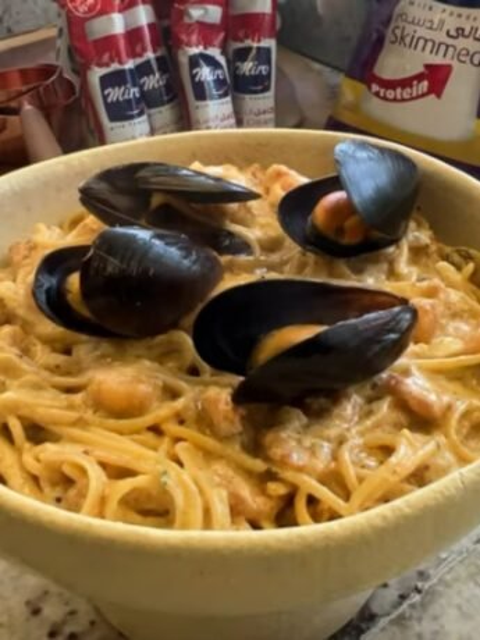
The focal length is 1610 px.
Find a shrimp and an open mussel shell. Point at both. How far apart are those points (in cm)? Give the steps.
Shrimp: at (123, 393), depth ≈ 48.8 cm
Open mussel shell: at (313, 358), depth ≈ 46.1 cm
Gap in the image plane ≈ 5.8 cm
Depth gap = 48.8 − 46.1 = 2.7 cm
Straight-line distance = √(gap in the image plane² + depth gap²) = √(5.8² + 2.7²) = 6.4 cm
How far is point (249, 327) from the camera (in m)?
0.49
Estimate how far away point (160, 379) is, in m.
0.49
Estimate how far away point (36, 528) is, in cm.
43.1
